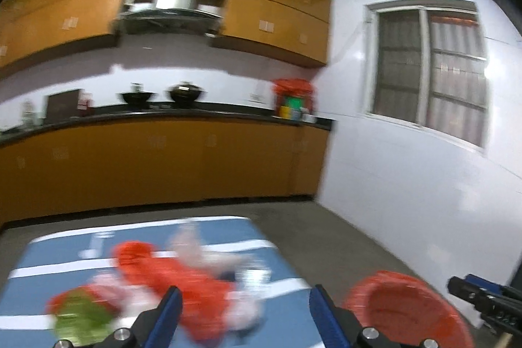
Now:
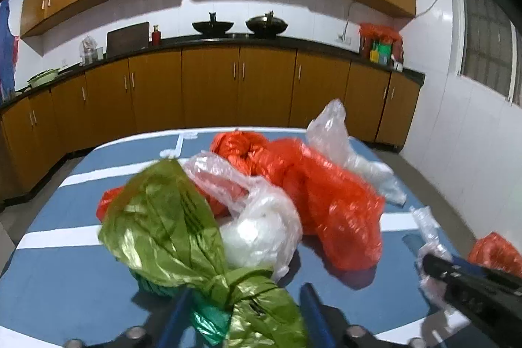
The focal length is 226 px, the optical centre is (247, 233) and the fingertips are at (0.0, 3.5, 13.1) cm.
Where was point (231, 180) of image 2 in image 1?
[121, 288]
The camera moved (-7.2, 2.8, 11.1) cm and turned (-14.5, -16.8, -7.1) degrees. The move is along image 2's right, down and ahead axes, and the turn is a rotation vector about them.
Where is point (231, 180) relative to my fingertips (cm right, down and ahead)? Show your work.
In image 1: (121, 288)
Lens distortion: too large to triangulate
Depth by eye ≈ 16.3 cm
Right of the camera ≈ -1.2 cm
Down from the camera ≈ -4.0 cm
Offset = (right, down, depth) - fingertips = (-1.2, -4.0, 16.3) - (0.0, 3.5, 13.1) = (-1.2, -7.5, 3.2) cm
Between the fingers? no
